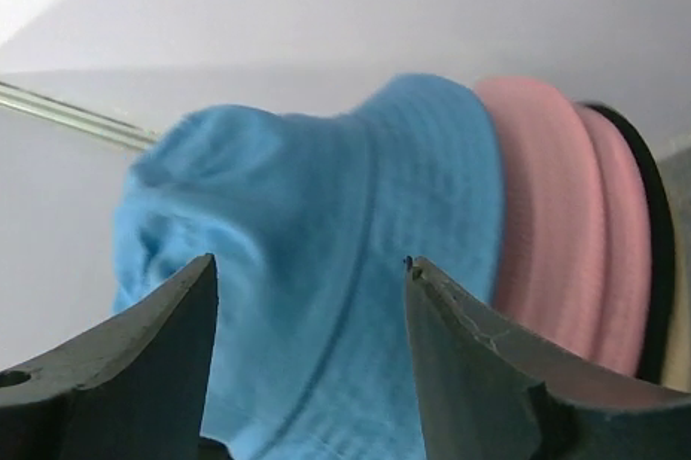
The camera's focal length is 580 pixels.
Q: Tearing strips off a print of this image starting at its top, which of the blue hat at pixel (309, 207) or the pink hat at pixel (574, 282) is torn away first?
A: The blue hat
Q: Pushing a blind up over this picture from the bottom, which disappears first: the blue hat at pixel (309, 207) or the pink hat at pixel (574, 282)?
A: The pink hat
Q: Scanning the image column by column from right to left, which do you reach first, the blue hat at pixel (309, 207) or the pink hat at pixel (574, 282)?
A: The pink hat
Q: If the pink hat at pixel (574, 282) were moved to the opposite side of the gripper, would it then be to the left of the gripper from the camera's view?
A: Yes
